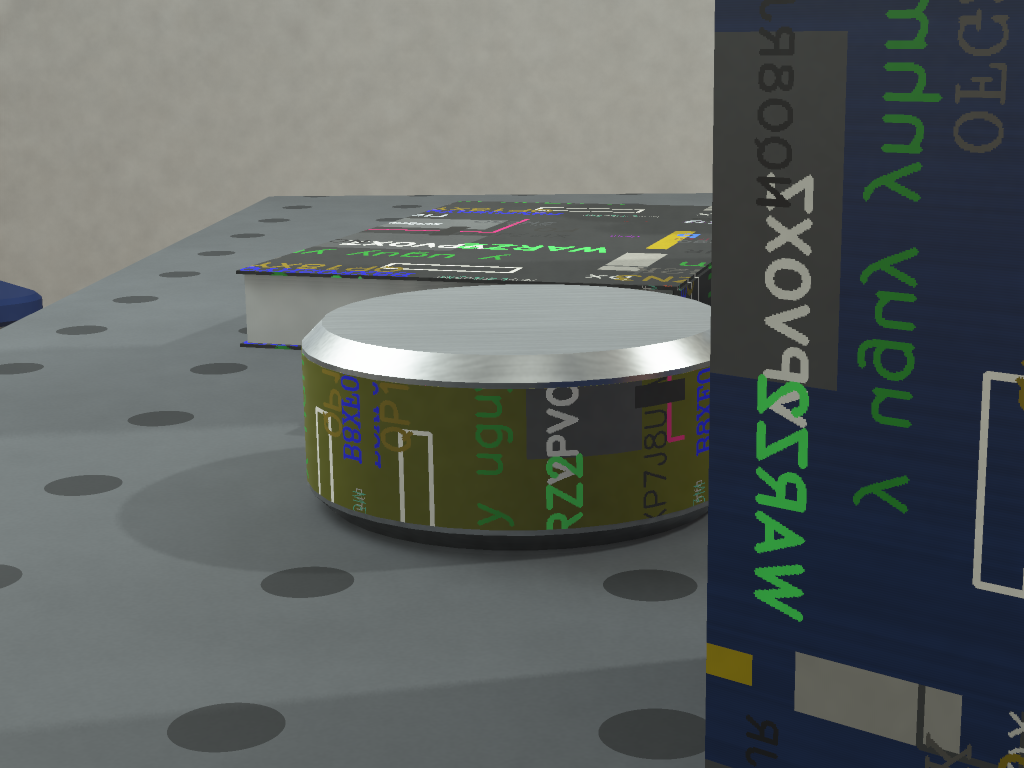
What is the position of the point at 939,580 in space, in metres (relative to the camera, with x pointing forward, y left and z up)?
(0.166, -0.044, -0.020)

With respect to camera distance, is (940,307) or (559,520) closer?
(940,307)

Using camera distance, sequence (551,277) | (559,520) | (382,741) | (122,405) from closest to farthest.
1. (382,741)
2. (559,520)
3. (122,405)
4. (551,277)

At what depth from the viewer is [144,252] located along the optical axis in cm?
409.0

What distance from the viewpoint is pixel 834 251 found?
16.7 cm

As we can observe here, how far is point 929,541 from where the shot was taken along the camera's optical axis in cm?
16.6

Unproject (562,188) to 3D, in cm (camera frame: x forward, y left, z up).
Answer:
(393.4, -12.3, 47.6)

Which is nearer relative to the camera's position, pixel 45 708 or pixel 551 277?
pixel 45 708

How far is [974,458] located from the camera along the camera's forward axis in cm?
16.1

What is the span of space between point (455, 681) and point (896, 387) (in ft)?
0.289

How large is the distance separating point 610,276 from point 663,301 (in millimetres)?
117

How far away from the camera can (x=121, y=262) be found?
4103 mm

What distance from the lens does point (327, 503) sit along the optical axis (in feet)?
0.979

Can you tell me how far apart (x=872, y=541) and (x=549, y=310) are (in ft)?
0.505

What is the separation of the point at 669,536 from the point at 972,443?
13.2 centimetres

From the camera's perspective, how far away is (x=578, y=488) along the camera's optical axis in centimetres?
27.8

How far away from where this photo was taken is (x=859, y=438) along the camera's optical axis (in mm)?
169

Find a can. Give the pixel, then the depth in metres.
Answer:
[511,415], 0.274 metres
